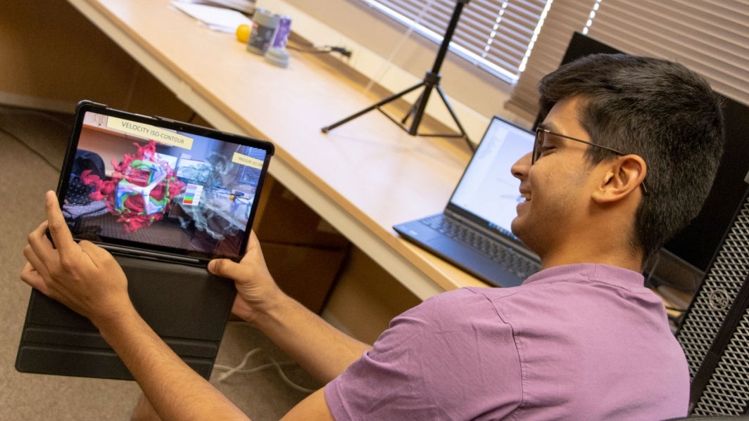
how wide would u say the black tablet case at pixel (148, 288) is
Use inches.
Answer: Roughly 12.2 in.
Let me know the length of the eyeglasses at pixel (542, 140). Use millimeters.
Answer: Best guess, 150 mm.
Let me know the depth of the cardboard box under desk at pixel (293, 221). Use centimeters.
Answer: I'd say 240.4 cm.
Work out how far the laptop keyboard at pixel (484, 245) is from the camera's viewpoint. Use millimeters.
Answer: That's 1917 mm.
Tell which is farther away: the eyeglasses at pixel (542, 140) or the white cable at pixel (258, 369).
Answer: The white cable, by depth.
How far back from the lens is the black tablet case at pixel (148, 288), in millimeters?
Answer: The depth is 1571 mm.
